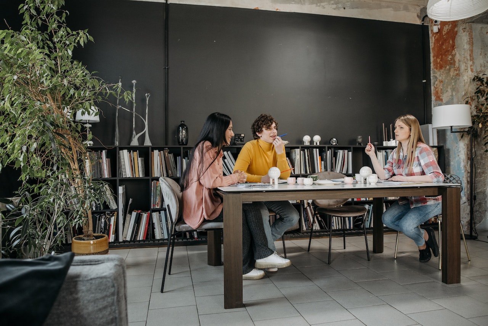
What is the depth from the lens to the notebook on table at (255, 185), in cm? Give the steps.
Edges: (236, 185), (271, 185)
True span across the view: about 26.9 cm
Apparent span = 271 - 236 = 35 px
Focal length: about 330 px
Distance = focal length * true span / apparent span = 330 * 26.9 / 35 = 253.6 cm
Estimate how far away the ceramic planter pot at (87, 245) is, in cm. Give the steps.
Edges: (71, 245), (108, 243)
True span across the view: about 29.5 cm
Apparent span = sqrt((108 - 71)^2 + (245 - 243)^2) = 37 px
Distance = focal length * true span / apparent span = 330 * 29.5 / 37 = 263.1 cm
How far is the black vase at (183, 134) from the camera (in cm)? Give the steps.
Edges: (182, 120), (182, 145)
True span across the view: about 29.0 cm
Apparent span = 145 - 120 = 25 px
Distance = focal length * true span / apparent span = 330 * 29.0 / 25 = 382.8 cm
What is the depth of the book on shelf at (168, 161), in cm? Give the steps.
Edges: (166, 148), (171, 176)
True span across the view: about 33.3 cm
Apparent span = sqrt((171 - 166)^2 + (176 - 148)^2) = 28 px
Distance = focal length * true span / apparent span = 330 * 33.3 / 28 = 392.5 cm
